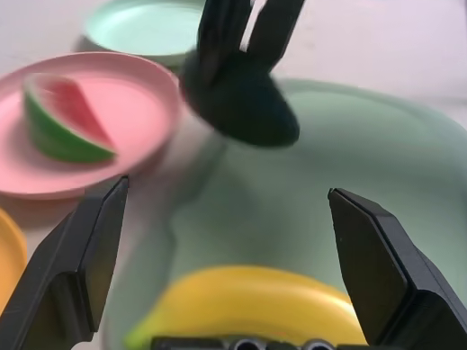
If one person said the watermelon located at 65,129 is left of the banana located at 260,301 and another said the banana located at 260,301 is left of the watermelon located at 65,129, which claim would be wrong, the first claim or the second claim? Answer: The second claim.
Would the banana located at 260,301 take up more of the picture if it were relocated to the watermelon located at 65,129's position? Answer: No.
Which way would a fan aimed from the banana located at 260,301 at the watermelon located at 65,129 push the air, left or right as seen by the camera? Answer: Left.
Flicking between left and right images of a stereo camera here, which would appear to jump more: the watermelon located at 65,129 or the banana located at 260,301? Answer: The banana.
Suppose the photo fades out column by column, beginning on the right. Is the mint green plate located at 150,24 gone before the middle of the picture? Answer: No.
